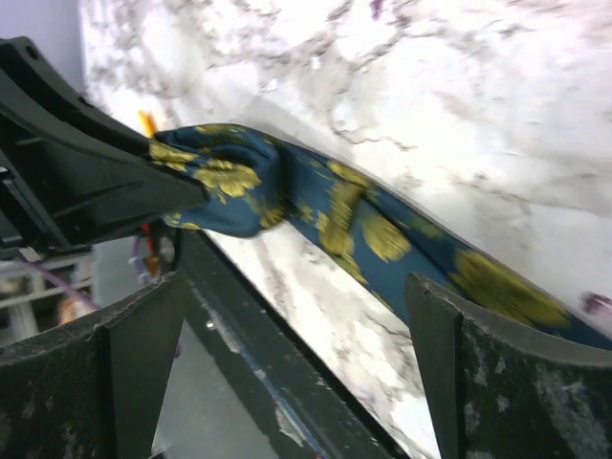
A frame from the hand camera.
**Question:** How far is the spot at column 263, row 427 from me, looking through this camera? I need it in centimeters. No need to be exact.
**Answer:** 34 centimeters

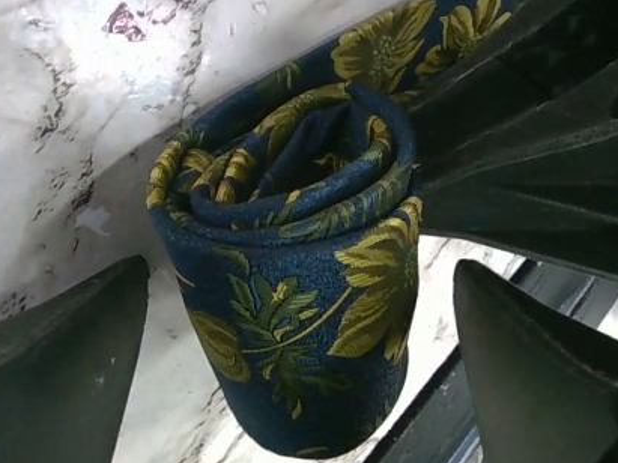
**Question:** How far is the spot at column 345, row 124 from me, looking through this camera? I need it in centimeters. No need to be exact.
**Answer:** 15 centimeters

